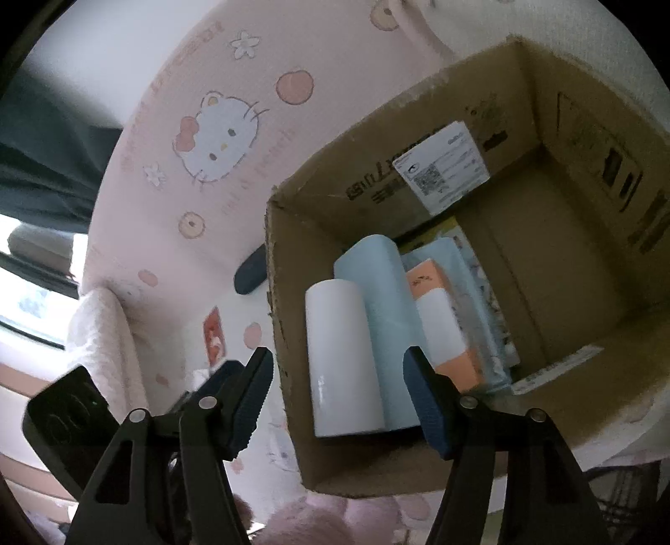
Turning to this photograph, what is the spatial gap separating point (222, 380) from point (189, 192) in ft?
1.477

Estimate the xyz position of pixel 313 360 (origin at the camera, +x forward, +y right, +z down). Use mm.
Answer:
(157, -15, 48)

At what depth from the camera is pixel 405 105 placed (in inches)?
6.45

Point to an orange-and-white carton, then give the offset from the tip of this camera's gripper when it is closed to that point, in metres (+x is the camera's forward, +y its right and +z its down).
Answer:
(444, 331), offset (0.039, 0.074, -0.003)

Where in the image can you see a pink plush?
(318, 520)

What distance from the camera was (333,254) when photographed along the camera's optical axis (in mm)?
259

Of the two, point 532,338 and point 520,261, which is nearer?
point 532,338

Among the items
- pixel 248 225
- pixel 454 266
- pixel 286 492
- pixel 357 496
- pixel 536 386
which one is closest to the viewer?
pixel 357 496

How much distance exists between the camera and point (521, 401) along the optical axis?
0.414 feet

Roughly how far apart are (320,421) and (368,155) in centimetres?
20.5

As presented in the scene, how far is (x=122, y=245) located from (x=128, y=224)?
0.278ft

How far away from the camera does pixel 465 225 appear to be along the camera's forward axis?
0.926 feet

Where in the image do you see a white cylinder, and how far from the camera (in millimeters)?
(344,361), 147 millimeters

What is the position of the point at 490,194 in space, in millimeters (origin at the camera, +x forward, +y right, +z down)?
(268, 193, -112)

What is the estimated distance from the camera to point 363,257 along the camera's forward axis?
0.211 meters

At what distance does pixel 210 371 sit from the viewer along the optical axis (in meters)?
0.571

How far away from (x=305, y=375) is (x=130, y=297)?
815 millimetres

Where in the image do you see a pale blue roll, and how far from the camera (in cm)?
(385, 294), 18.7 cm

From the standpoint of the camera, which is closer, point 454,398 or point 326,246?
point 454,398

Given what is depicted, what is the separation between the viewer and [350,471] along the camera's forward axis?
0.134 meters

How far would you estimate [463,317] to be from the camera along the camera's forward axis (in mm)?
181
